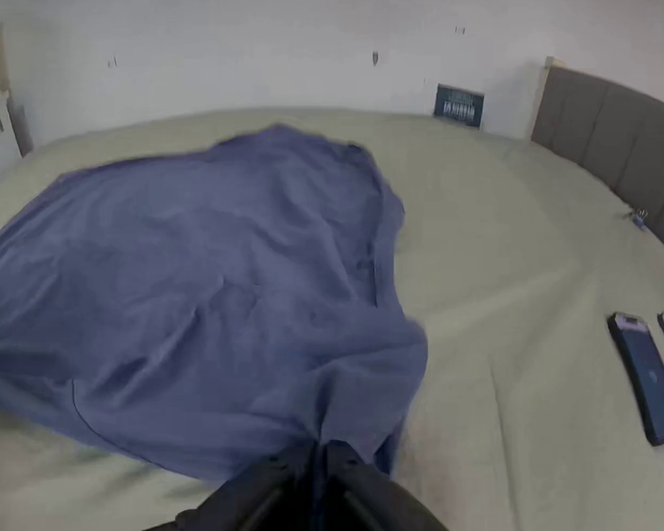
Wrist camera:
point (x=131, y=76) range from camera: 86.5 cm
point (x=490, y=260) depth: 29.2 cm
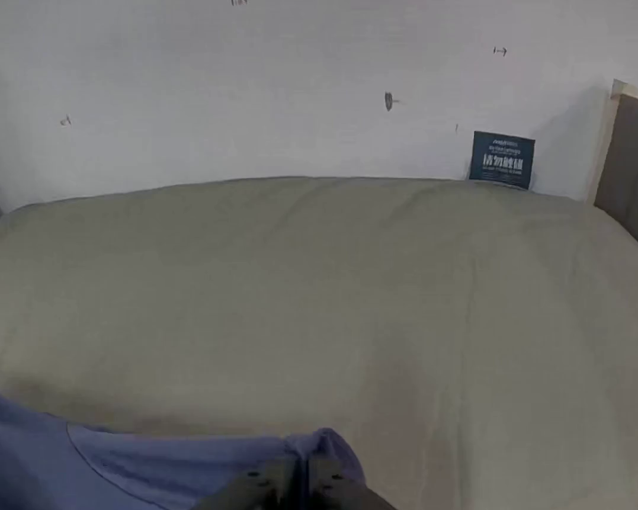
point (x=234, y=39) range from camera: 71.2 cm
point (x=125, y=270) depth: 52.3 cm
